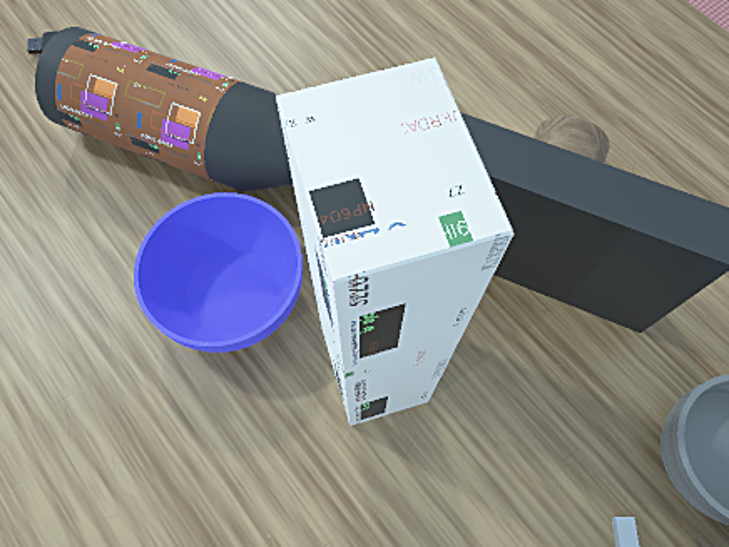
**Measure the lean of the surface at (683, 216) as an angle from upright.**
90°

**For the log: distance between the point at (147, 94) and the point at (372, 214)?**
268 mm

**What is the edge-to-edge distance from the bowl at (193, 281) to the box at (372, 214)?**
15 mm

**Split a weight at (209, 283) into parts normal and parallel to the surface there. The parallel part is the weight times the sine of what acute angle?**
0°

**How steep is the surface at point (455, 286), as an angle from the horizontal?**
90°

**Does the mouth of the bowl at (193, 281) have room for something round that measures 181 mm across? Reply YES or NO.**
NO

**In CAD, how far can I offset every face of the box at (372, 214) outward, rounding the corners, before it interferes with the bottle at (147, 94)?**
74 mm

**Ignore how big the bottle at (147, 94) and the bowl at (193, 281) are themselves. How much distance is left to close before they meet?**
13 mm

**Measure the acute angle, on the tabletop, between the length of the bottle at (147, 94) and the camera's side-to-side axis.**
22°

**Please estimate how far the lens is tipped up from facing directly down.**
23°

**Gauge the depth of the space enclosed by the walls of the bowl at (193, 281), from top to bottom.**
40 mm

